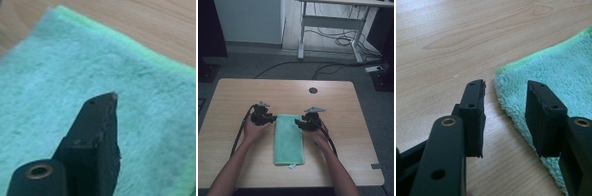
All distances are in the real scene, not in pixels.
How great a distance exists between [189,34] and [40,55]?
84 millimetres

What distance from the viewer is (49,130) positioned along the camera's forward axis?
138 mm

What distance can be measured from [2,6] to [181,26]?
129 millimetres

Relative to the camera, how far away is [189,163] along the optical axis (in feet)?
0.35

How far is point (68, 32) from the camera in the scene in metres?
0.18

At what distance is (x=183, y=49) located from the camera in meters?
0.16

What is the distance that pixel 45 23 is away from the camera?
0.20 meters

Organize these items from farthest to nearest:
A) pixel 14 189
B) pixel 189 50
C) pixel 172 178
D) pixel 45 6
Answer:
pixel 45 6 → pixel 189 50 → pixel 172 178 → pixel 14 189

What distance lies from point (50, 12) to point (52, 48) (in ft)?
0.10

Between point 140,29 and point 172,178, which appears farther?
point 140,29

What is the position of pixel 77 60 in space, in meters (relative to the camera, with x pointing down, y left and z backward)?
(-0.020, 0.010, -0.168)

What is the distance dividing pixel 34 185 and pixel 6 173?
0.212ft

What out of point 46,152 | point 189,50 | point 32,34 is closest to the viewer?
point 46,152

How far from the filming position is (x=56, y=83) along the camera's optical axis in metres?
0.16

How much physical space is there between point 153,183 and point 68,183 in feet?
0.15

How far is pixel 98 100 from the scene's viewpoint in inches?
3.58

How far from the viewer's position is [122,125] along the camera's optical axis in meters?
0.13

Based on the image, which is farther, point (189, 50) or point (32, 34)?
point (32, 34)

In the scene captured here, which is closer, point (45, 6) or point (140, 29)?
point (140, 29)

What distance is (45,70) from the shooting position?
0.17 meters

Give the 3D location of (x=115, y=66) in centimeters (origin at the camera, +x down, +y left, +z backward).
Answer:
(-1.6, -0.9, -15.8)

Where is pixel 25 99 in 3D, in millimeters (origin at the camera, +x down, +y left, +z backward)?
(1, 35, -159)

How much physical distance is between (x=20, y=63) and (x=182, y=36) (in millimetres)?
91
